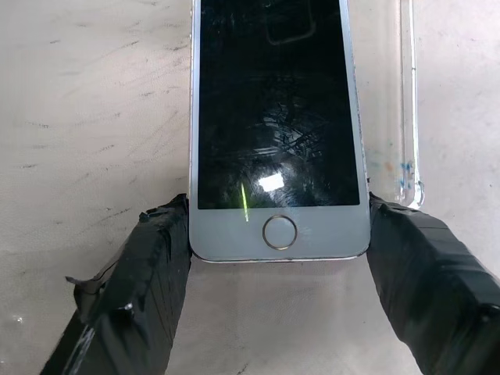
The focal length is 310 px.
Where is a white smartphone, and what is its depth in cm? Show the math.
Pixel: (278, 191)
Edges: (191, 130), (360, 130)
Span in the image = 360 − 191 = 169 px
Actual span ≈ 5.3 cm
Depth = focal length × actual span / span in the image = 310 × 5.3 / 169 = 9.7 cm
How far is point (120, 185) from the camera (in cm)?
10.0
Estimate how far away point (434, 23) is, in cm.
14.0
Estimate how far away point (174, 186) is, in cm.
10.3
